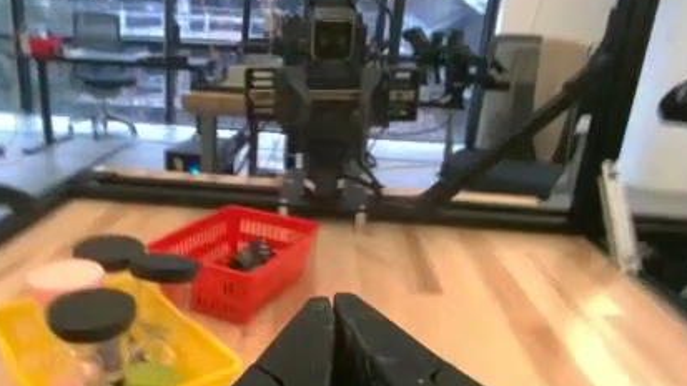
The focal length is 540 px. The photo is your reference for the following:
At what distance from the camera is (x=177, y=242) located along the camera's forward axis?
1.655 feet

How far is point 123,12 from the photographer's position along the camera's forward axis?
4337 mm

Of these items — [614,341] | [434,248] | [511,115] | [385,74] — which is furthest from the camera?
[511,115]

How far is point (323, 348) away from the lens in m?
0.079

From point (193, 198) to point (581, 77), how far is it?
1.756ft

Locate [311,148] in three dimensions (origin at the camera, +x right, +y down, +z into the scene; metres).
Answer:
(-0.045, -0.059, 0.741)

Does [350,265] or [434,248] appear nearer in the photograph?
[350,265]

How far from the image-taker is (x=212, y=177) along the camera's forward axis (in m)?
0.897

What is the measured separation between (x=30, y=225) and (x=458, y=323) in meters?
0.514

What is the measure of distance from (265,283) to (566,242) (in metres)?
0.463

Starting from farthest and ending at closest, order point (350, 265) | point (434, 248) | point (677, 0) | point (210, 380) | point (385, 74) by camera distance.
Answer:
1. point (677, 0)
2. point (434, 248)
3. point (350, 265)
4. point (385, 74)
5. point (210, 380)

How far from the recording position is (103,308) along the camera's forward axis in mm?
270

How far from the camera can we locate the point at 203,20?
4.363 m

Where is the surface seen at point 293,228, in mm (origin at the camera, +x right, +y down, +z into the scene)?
(-55, 39, 573)

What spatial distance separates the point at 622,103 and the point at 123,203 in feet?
2.220

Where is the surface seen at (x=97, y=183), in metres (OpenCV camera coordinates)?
(-0.368, -0.014, 0.771)

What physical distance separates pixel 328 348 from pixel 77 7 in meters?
5.020

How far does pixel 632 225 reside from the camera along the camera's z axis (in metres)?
0.719

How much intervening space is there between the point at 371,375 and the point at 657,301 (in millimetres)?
615

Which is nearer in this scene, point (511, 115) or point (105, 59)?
point (511, 115)

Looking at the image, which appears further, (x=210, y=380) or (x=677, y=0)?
(x=677, y=0)

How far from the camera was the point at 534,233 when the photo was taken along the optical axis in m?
0.772

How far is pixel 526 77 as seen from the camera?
2836 millimetres
